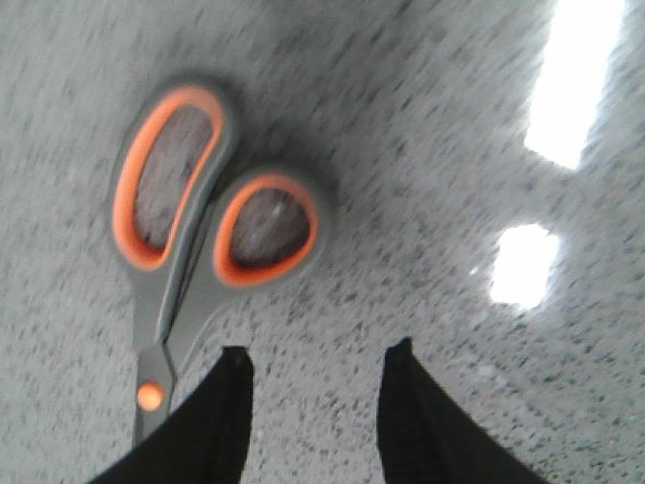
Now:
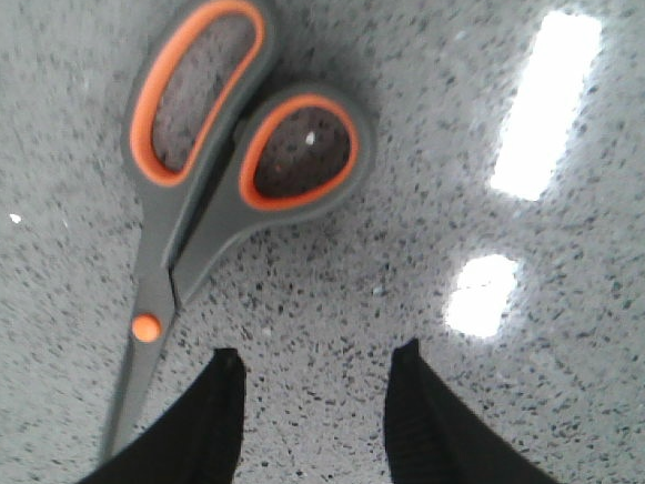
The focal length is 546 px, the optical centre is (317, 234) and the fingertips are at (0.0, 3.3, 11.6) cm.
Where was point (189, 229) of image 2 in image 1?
[176, 304]
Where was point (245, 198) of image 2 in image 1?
[220, 277]
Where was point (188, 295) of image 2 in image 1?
[182, 365]
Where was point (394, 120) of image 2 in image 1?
[352, 189]
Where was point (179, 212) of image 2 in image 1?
[163, 291]
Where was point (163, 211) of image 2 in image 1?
[150, 291]
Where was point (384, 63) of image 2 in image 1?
[337, 137]
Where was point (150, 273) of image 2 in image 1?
[146, 348]
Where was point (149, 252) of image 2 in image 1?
[143, 329]
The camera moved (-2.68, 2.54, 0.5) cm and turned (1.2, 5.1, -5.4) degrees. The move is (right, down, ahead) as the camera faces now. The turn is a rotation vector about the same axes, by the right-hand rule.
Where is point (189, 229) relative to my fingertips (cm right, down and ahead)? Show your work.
Match in image 1: (176, 304)
Lens distortion: small
Corrected for the turn = (176, 304) rotated by (-1.2, -5.1, 5.4) degrees = (116, 301)
Parallax in x = 116 - 189 = -73 px
Pixels from centre = 116 - 317 = -201 px
Depth = (focal length * move right - pixels from centre * move ahead) / parallax = (546 * (-2.68) - (-201) * 0.5) / (-73) = (-1463.28 - (-100.5)) / (-73) = -1362.78 / (-73) = 18.7 cm
Right of the camera = (x - centre x) * depth / focal length = (189 - 317) * 18.7 / 546 = -4.4 cm
Down from the camera = (y - centre y) * depth / focal length = (229 - 234) * 18.7 / 546 = -0.2 cm
Offset = (right, down, depth) - fingertips = (-4.4, -0.2, 18.7) - (0.0, 3.3, 11.6) = (-4.4, -3.5, 7.1) cm
Between the fingers? no
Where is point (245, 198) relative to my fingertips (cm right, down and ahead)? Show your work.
Match in image 1: (220, 277)
Lens distortion: small
Corrected for the turn = (220, 277) rotated by (-1.2, -5.1, 5.4) degrees = (164, 278)
Parallax in x = 164 - 245 = -81 px
Pixels from centre = 164 - 317 = -153 px
Depth = (focal length * move right - pixels from centre * move ahead) / parallax = (546 * (-2.68) - (-153) * 0.5) / (-81) = (-1463.28 - (-76.5)) / (-81) = -1386.78 / (-81) = 17.1 cm
Right of the camera = (x - centre x) * depth / focal length = (245 - 317) * 17.1 / 546 = -2.3 cm
Down from the camera = (y - centre y) * depth / focal length = (198 - 234) * 17.1 / 546 = -1.1 cm
Offset = (right, down, depth) - fingertips = (-2.3, -1.1, 17.1) - (0.0, 3.3, 11.6) = (-2.3, -4.4, 5.5) cm
Between the fingers? no
